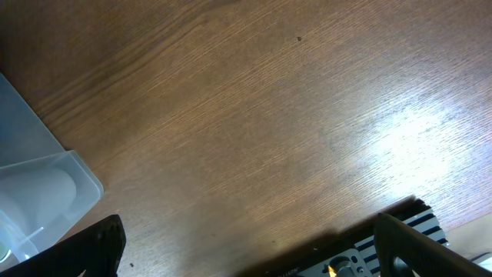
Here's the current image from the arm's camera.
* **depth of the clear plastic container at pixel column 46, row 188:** 26 centimeters
